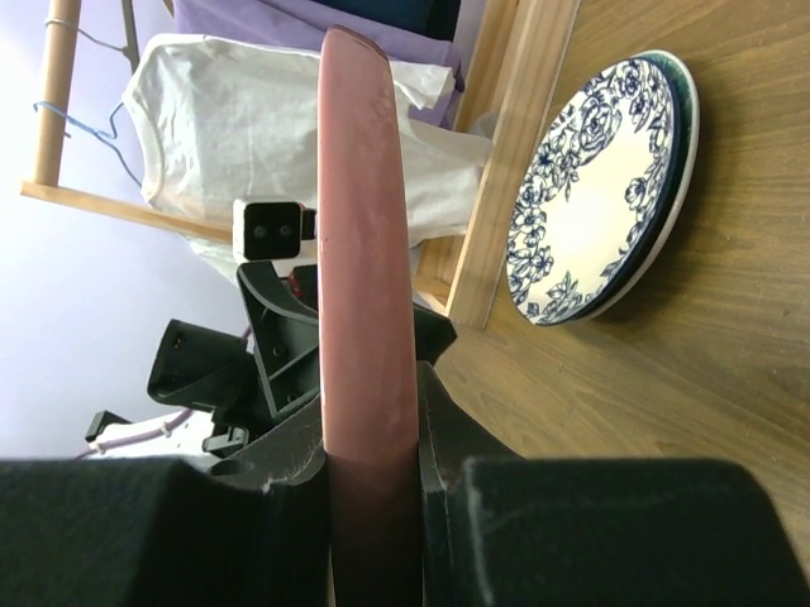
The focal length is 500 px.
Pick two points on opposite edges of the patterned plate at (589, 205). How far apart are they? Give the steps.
True size ≈ 20.6 cm
Edge pixels: (531, 320), (657, 67)
Apparent size = √((657 − 531)² + (320 − 67)²) = 283 px
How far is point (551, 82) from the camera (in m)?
0.568
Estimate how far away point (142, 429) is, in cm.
48.1
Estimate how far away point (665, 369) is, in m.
0.318
